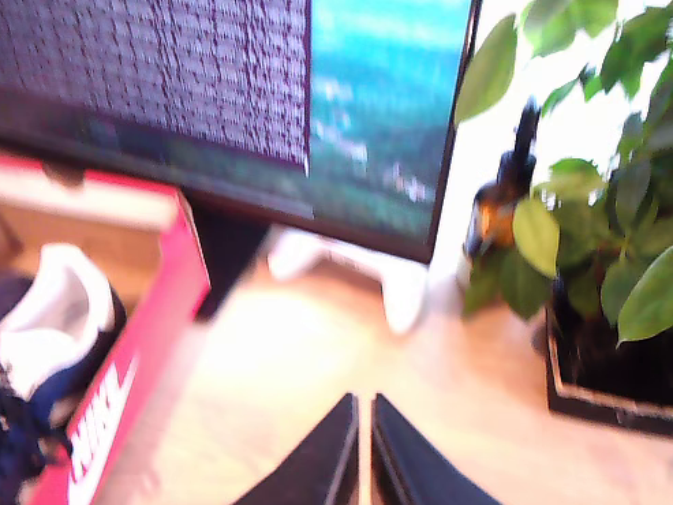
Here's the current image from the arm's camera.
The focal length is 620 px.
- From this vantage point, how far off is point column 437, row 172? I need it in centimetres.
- Around 42 centimeters.
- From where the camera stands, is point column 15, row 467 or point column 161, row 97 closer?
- Point column 15, row 467 is nearer.
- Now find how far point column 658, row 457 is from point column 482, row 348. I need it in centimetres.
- I get 16 centimeters.
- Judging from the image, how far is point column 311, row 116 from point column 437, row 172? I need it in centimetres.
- Somewhere around 9 centimeters.
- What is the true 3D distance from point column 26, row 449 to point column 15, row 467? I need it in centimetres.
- About 1 centimeter apart.
